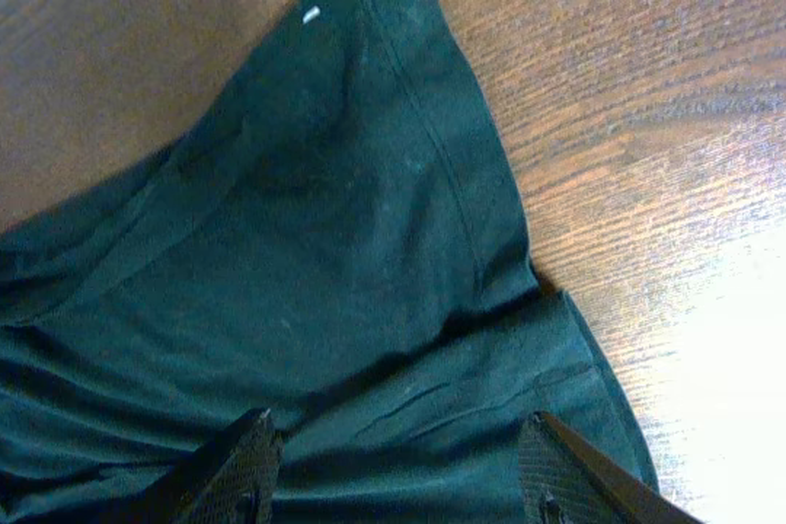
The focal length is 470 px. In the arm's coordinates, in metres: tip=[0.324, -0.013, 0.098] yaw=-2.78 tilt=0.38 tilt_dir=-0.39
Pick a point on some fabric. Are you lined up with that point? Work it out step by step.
Fabric: at (287, 274)
Where the gripper would land: (472, 303)
Offset right in the image ≈ -0.086 m
Offset up in the image ≈ 0.007 m
Image right, in the arm's axes = (cos(yaw), sin(yaw)) = (cos(-2.78), sin(-2.78)) = (-0.935, -0.354)
Image up, in the arm's axes = (-sin(yaw), cos(yaw)) = (0.354, -0.935)
Move = offset right × image right + offset up × image up = -0.086 × (-0.935, -0.354) + 0.007 × (0.354, -0.935) = (0.083, 0.024) m
Goal = tip + move = (0.324, -0.013) + (0.083, 0.024) = (0.407, 0.011) m
Distance to move = √(0.083² + 0.024²) = 0.086 m
Lined up (within 0.02 m)? 0.086 ≥ 0.02, so no
